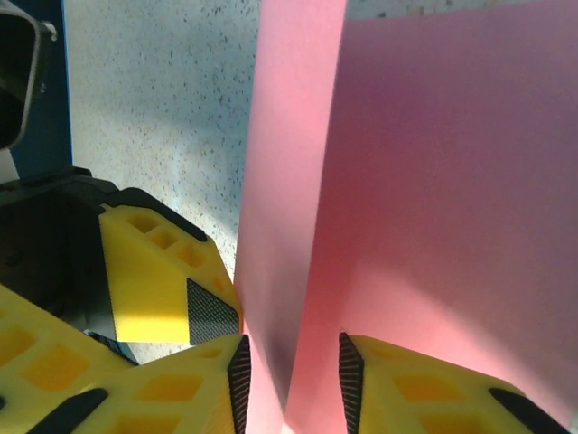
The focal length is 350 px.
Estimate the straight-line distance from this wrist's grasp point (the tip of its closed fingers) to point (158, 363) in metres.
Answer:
0.035

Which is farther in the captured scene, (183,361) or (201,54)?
(201,54)

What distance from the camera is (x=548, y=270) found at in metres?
0.083

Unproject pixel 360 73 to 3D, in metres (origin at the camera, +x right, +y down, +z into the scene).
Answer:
(0.024, -0.050, 0.119)

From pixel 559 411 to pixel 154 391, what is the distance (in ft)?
0.307

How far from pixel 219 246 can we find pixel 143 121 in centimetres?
15.0

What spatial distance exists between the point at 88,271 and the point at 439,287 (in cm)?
12.6

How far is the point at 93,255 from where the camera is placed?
0.131 meters

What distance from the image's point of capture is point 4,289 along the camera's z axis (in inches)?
3.46

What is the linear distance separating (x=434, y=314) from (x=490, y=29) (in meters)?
0.079

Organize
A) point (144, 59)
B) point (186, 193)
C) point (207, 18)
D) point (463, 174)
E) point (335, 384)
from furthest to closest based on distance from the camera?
point (144, 59) > point (186, 193) > point (207, 18) > point (335, 384) > point (463, 174)

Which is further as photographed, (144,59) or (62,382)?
(144,59)

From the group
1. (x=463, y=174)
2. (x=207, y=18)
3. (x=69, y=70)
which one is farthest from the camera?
(x=69, y=70)

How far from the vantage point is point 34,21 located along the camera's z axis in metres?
0.097

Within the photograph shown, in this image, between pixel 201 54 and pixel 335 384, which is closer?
pixel 335 384

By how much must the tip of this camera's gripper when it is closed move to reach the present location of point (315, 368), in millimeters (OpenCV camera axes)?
(10, 29, 59)

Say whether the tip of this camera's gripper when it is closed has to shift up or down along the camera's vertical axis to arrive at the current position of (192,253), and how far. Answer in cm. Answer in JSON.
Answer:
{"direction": "up", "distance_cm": 2.2}

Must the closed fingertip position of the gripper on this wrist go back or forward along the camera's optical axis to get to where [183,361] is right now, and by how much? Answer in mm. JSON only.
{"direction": "back", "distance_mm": 19}

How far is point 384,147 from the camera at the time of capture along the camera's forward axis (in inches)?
4.54

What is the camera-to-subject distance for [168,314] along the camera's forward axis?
12.7cm

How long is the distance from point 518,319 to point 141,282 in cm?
11.8

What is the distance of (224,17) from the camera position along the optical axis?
18.1 cm

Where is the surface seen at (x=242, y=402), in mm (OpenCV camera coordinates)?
(-11, 43, 84)

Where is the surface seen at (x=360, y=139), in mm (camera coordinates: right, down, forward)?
(24, -28, 122)

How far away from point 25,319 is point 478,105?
0.125 meters

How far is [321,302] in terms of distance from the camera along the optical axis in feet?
0.479

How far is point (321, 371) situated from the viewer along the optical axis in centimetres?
14.9
